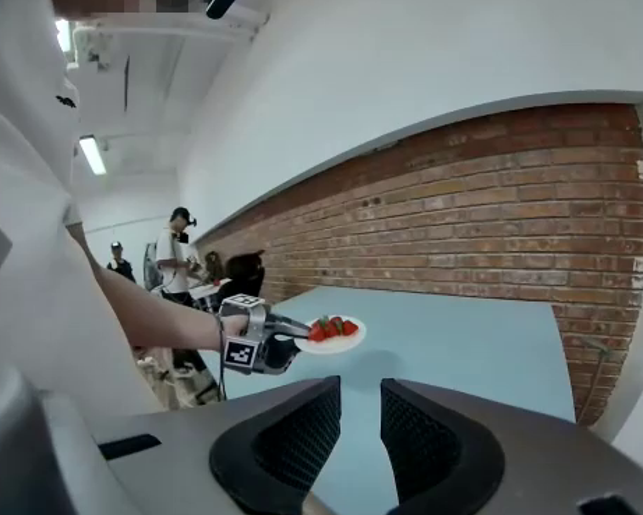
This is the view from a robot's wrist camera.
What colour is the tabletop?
Light blue
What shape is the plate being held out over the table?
Round
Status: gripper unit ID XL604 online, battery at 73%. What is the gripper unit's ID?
The gripper unit's ID is XL604.
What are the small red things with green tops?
They look like strawberries.
what depth is the plate near (334,346) at
Use millimetres.
Approximately 406 mm.
